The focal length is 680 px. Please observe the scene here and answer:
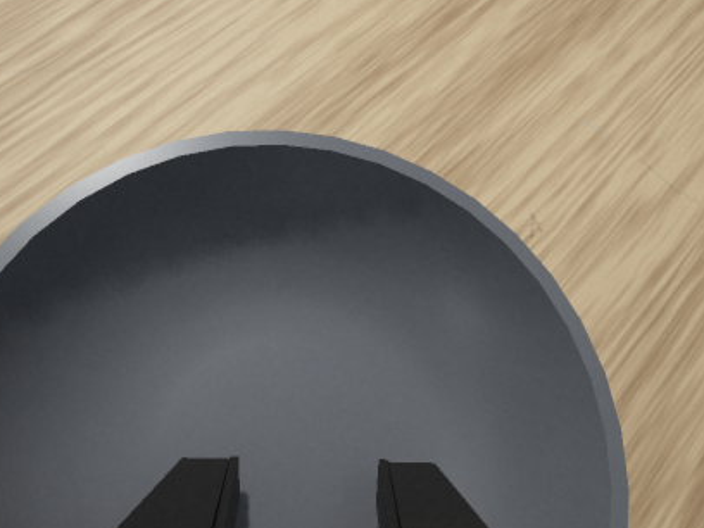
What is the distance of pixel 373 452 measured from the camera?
12.3 cm

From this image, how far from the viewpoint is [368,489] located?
4.74 inches

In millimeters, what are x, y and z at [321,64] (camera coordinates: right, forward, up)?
(-7, 158, 46)

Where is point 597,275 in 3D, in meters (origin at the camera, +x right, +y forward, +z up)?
(0.054, 0.152, -0.003)

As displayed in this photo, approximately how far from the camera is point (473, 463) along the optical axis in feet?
0.404

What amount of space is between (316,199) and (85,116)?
5.4cm

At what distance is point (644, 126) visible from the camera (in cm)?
17.1

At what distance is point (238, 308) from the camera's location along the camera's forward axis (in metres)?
0.128

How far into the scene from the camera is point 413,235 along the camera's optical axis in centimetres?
12.8

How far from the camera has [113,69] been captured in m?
0.146

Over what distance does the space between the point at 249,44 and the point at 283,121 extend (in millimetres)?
22

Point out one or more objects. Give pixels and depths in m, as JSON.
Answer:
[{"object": "bowl", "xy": [266, 361], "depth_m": 0.125}]

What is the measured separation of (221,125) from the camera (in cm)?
14.7
